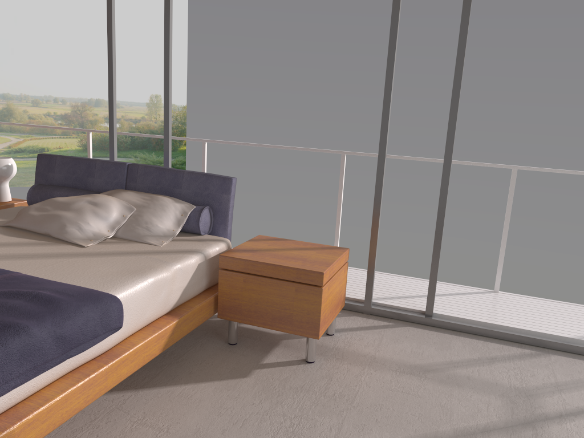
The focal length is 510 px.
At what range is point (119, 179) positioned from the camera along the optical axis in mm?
3634

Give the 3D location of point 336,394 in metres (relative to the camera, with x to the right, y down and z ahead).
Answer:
(0.22, 0.89, 2.56)

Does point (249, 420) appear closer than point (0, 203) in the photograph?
Yes

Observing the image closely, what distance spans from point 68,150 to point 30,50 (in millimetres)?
4112

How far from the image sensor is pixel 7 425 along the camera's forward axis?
5.58 feet

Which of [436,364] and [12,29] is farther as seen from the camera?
[12,29]

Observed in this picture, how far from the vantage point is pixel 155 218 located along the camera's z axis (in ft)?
10.3

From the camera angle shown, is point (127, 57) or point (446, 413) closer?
point (446, 413)

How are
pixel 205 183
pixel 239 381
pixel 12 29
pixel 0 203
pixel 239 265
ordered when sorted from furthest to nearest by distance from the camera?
pixel 12 29 > pixel 0 203 > pixel 205 183 > pixel 239 265 > pixel 239 381

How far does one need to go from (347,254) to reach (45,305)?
5.82ft

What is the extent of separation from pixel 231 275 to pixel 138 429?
3.16 ft

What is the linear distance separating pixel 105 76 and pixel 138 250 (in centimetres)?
2085

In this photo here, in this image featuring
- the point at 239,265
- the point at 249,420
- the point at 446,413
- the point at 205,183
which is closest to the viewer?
the point at 249,420

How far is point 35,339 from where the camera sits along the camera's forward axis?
1.78m

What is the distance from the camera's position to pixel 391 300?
3.71m

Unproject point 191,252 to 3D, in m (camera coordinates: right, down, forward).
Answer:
(-0.57, 0.19, 2.89)

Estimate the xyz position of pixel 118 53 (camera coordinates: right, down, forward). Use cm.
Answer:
(-740, -703, 2155)

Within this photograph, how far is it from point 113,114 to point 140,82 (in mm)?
19602

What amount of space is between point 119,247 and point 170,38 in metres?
1.78

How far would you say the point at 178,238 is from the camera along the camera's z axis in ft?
10.4

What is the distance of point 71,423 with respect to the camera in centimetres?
222

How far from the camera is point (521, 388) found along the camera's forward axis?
2740mm

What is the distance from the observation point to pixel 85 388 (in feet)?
6.60
